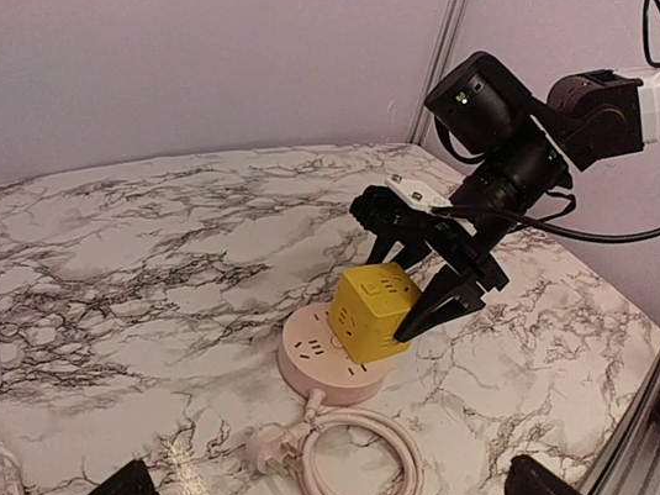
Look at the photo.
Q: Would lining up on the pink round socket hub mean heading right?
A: no
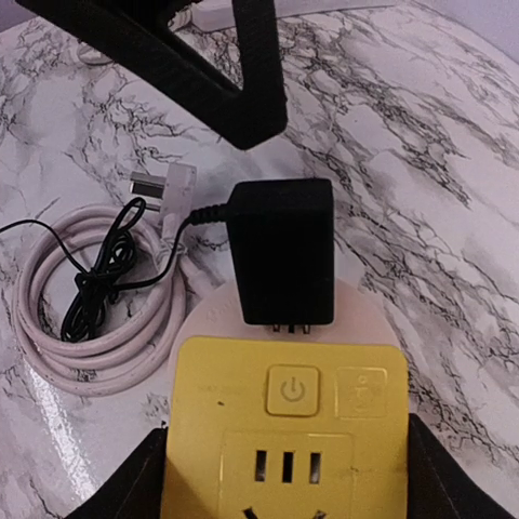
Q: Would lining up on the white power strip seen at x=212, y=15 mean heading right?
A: no
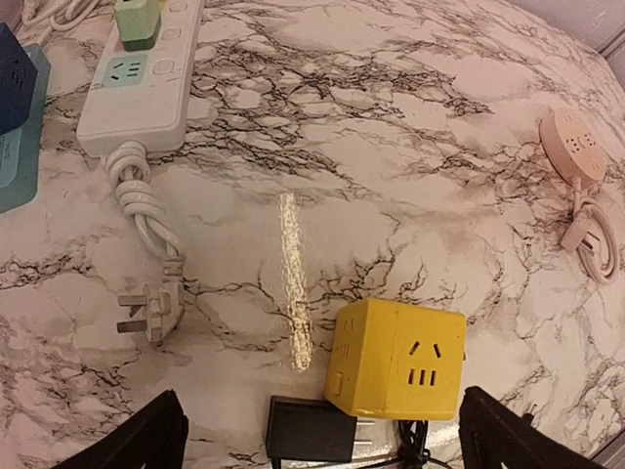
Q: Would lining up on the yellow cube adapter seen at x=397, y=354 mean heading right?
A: yes
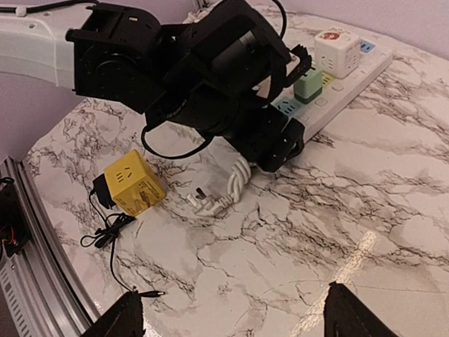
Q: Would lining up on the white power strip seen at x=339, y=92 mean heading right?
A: yes
